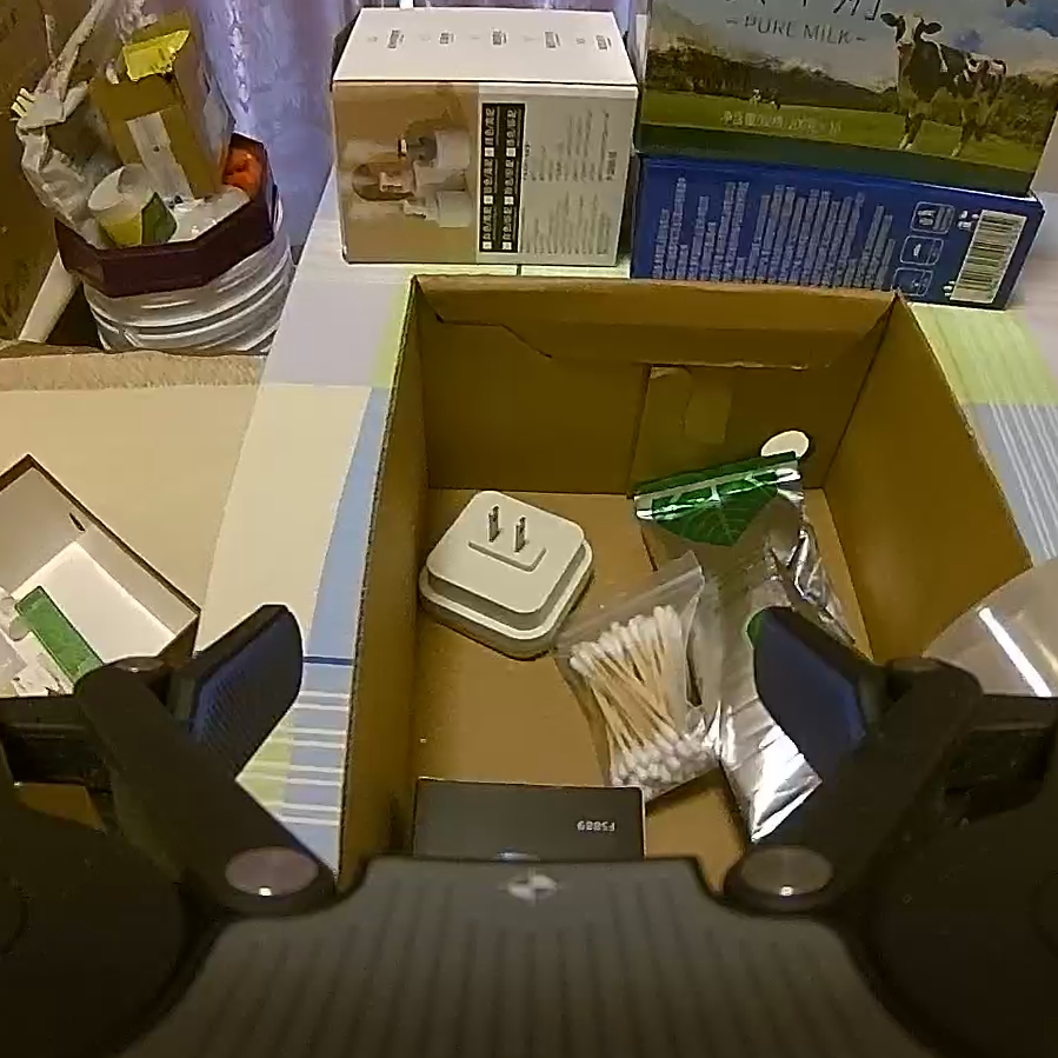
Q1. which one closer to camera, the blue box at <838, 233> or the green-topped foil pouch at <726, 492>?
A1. The green-topped foil pouch is the nearer one.

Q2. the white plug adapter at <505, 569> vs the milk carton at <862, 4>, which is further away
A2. My answer is the milk carton.

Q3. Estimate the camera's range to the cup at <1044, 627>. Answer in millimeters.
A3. Looks like 159 mm.

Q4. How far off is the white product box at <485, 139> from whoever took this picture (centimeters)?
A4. 51.1 cm.

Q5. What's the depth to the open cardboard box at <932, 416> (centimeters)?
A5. Depth: 32.8 cm.

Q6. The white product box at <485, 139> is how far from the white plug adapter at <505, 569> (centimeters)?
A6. 27.0 cm

